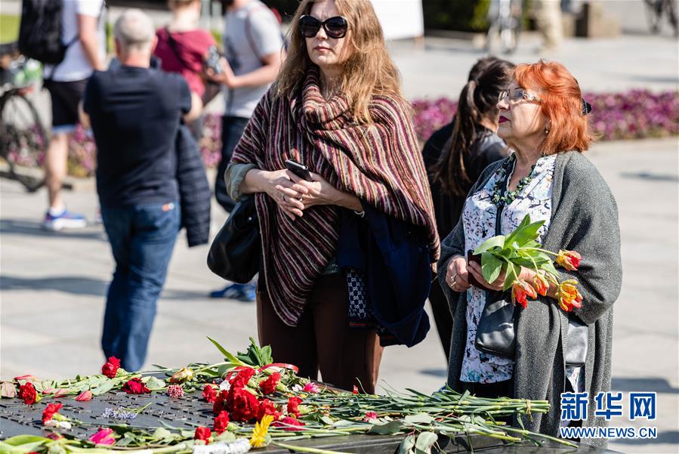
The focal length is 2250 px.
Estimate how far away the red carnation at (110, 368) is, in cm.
625.8
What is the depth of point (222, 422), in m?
5.21
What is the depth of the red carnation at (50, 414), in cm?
532.8
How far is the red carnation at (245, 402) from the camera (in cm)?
543.4
